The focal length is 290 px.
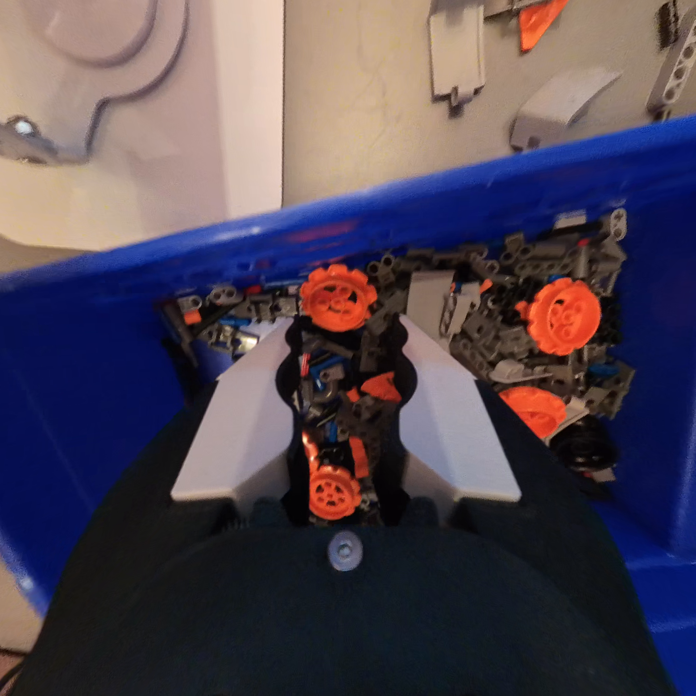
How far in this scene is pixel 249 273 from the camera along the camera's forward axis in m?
0.12

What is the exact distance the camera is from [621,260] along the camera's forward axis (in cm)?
14.9

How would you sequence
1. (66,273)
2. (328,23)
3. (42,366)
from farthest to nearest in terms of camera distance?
(328,23) → (42,366) → (66,273)

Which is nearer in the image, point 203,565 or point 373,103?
point 203,565

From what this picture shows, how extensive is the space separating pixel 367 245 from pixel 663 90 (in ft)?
0.54

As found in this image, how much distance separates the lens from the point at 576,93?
129 millimetres

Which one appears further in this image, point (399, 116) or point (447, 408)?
point (399, 116)

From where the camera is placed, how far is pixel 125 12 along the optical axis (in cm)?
12.8

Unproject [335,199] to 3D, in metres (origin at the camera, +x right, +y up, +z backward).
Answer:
(-0.003, 0.033, -0.066)

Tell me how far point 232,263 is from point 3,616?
405mm

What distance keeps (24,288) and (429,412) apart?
112 millimetres

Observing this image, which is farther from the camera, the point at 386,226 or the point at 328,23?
the point at 328,23

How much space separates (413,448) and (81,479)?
0.14 meters

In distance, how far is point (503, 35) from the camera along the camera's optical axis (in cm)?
13.8

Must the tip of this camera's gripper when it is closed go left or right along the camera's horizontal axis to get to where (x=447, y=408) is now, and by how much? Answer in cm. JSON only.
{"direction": "right", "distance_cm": 2.8}

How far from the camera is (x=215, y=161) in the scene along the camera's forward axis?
152mm

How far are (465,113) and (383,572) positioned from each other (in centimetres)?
19.2

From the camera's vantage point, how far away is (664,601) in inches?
5.79

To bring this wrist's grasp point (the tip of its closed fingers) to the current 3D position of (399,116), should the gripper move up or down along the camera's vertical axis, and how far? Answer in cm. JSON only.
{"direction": "up", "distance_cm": 10.2}

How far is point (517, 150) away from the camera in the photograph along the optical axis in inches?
5.98

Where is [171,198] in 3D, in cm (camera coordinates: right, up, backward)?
(-9.5, 8.0, -15.7)

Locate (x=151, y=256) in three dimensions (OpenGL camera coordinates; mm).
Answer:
(-47, 22, -70)

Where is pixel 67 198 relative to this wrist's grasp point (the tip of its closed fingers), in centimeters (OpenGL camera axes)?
(-15.1, 6.5, -0.5)

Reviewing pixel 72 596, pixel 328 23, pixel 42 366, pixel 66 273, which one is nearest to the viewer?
pixel 72 596

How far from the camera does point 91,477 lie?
0.409 feet

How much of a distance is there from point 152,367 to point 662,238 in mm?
265

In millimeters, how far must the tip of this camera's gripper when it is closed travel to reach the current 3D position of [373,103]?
108
